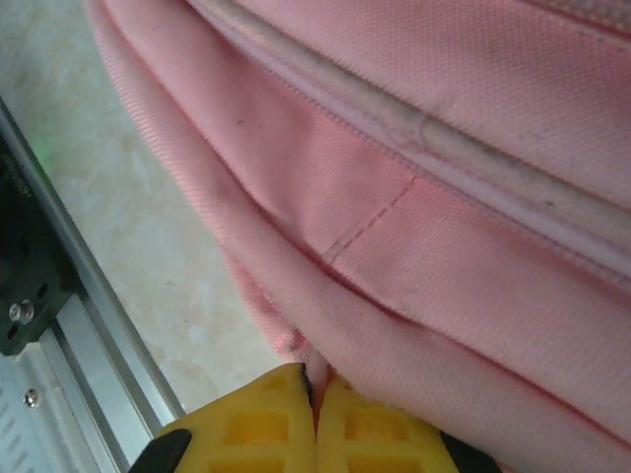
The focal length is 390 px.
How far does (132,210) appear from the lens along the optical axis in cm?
21.1

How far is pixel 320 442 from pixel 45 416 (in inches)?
9.25

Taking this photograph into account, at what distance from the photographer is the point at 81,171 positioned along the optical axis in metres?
0.234

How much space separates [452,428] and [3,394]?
28.9cm

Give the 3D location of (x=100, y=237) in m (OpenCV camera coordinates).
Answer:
(-0.123, -0.002, 0.220)

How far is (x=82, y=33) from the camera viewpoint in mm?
250

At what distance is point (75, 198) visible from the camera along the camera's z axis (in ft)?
0.765

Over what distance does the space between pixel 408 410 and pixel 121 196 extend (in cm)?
20.3

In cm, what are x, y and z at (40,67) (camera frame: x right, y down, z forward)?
(-19.0, -12.0, 26.6)

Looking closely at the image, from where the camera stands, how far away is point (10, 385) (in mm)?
238

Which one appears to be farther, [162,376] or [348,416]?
[162,376]

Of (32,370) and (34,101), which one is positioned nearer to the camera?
(32,370)

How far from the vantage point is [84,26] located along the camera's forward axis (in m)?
0.250

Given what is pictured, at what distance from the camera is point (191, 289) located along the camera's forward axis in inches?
7.38

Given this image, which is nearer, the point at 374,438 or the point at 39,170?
the point at 374,438

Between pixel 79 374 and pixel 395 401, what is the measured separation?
0.216 metres

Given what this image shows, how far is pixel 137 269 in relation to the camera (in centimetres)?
20.4
